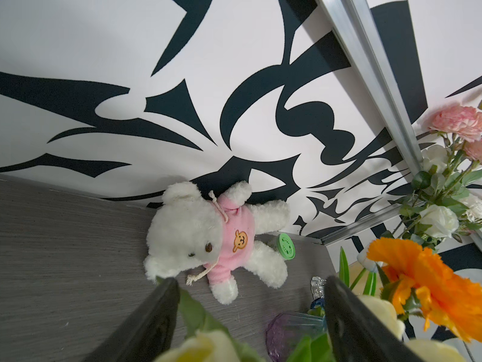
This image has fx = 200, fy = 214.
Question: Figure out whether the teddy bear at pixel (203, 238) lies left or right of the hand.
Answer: left

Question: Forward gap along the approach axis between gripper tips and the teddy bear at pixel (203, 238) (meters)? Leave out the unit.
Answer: 0.174

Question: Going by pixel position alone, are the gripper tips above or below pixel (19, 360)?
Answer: above

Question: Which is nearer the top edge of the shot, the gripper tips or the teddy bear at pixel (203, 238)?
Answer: the teddy bear at pixel (203, 238)

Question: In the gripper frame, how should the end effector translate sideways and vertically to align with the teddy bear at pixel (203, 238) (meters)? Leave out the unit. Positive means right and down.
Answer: [-0.068, 0.135]

